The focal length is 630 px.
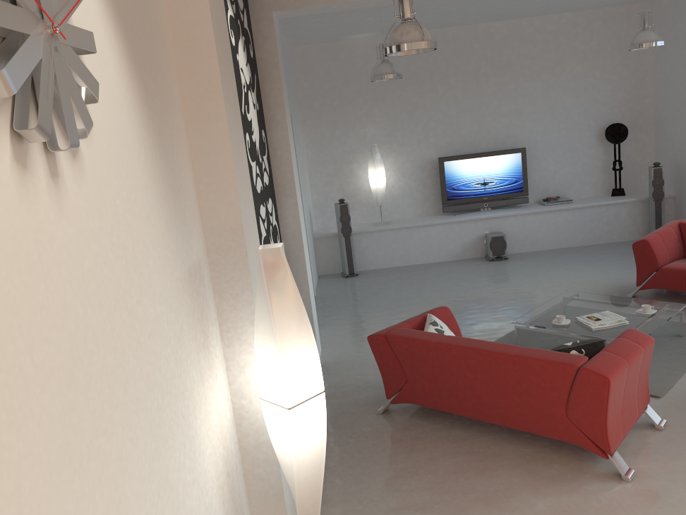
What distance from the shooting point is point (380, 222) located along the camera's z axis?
32.7 feet

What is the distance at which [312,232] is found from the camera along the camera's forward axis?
9.54m

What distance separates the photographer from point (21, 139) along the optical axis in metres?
1.48

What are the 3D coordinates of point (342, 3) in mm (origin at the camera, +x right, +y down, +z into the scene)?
(-3, -2234, 5497)

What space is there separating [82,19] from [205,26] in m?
1.02

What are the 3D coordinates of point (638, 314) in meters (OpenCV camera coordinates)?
(2.67, 0.51, 5.65)

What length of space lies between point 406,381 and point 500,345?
86 cm

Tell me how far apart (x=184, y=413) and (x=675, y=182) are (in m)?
9.05

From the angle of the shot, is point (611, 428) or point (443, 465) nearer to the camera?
point (611, 428)

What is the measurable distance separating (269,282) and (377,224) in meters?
7.18

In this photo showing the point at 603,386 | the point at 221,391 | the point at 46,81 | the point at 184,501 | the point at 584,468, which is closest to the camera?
the point at 46,81

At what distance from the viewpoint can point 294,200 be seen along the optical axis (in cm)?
584

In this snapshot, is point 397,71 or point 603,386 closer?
point 603,386

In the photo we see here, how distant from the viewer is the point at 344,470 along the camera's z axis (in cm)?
423

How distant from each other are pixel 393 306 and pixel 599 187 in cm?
455

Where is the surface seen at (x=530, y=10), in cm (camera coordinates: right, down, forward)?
(263, -346, 876)

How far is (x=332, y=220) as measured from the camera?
10.2 meters

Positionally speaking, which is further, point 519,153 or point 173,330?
point 519,153

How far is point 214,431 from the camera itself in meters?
2.86

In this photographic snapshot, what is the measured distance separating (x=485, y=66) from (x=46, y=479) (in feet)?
30.8

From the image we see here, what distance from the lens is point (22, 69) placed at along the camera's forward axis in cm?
139

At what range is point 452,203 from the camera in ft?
32.4

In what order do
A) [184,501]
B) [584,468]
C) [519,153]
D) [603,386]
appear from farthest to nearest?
[519,153], [584,468], [603,386], [184,501]
